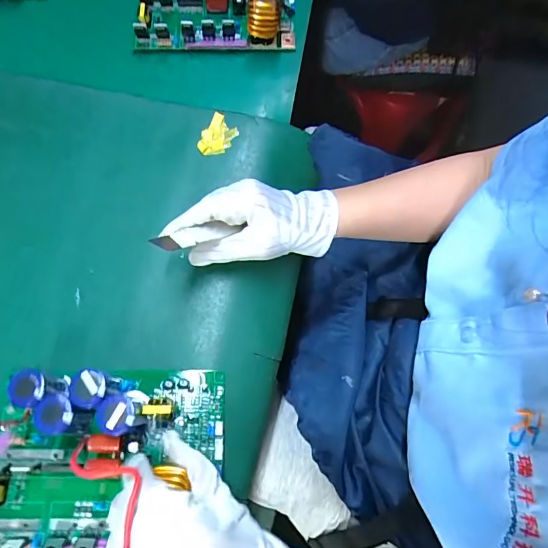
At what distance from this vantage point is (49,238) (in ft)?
1.33

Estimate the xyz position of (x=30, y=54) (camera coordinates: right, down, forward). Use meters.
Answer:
(-0.297, -0.268, 0.470)

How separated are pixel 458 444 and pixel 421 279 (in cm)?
24.0

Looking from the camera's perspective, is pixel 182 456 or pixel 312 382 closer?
pixel 182 456

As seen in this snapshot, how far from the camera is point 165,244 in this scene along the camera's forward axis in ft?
1.07

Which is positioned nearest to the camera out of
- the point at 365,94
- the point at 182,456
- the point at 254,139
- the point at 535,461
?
the point at 535,461

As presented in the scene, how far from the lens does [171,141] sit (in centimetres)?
44.3

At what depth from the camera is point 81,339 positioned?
14.87 inches

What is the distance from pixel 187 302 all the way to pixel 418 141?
93.9 centimetres

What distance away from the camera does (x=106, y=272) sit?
403 mm

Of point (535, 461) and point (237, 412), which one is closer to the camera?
point (535, 461)

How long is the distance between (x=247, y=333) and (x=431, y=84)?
675 millimetres

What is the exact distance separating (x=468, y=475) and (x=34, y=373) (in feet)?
1.06

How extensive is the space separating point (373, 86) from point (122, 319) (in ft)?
2.31

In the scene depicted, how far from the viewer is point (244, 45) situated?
1.576ft

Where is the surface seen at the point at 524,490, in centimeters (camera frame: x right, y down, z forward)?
(14.1, 12.2, 24.8)

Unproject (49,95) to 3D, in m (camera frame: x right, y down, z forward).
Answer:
(-0.259, -0.206, 0.447)

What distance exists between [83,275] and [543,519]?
1.295 feet

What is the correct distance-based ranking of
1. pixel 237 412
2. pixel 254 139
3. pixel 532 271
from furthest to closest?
pixel 254 139
pixel 237 412
pixel 532 271

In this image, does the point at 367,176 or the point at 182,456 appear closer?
the point at 182,456

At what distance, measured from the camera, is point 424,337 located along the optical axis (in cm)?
37.5

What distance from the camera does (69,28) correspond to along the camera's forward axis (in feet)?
1.60

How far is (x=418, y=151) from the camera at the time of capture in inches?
45.49
